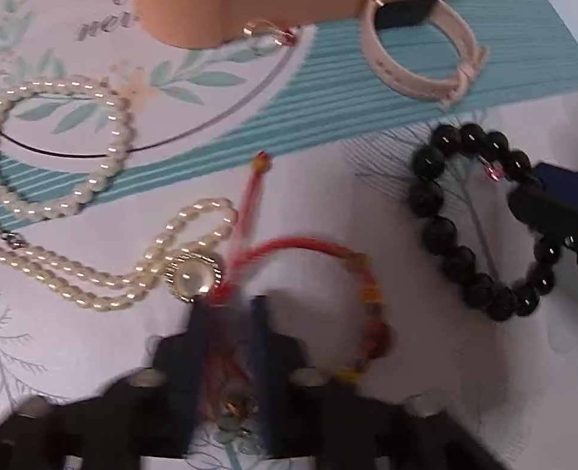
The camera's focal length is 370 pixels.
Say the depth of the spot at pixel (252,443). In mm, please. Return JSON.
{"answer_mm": 123}
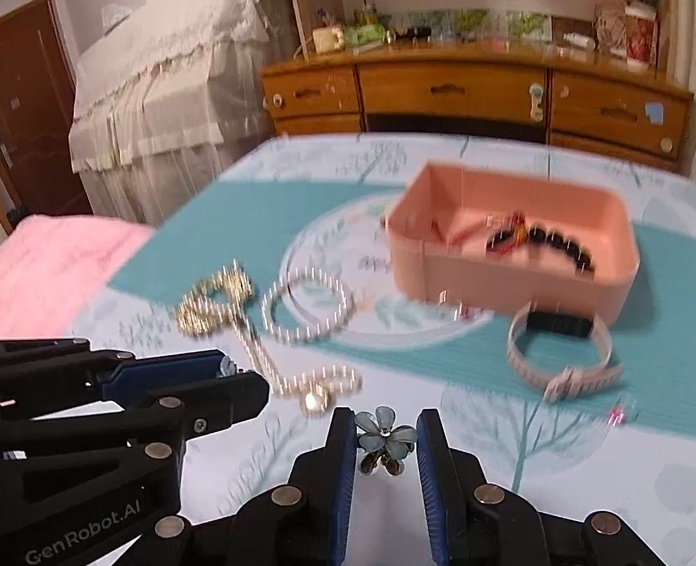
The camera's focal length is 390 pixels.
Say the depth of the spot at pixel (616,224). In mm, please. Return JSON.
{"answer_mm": 260}
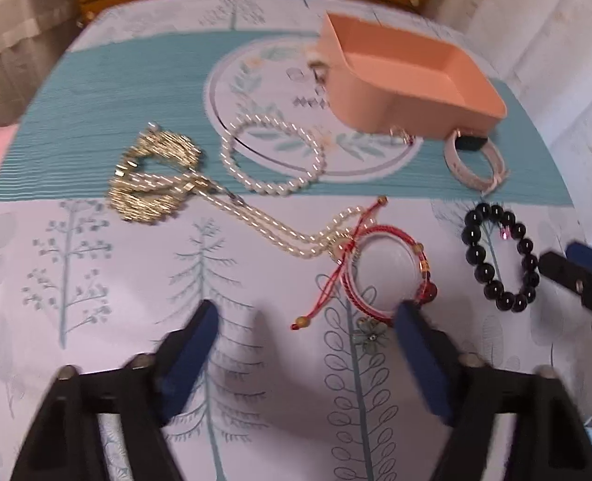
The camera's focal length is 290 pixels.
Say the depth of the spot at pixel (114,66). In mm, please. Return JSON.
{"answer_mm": 223}
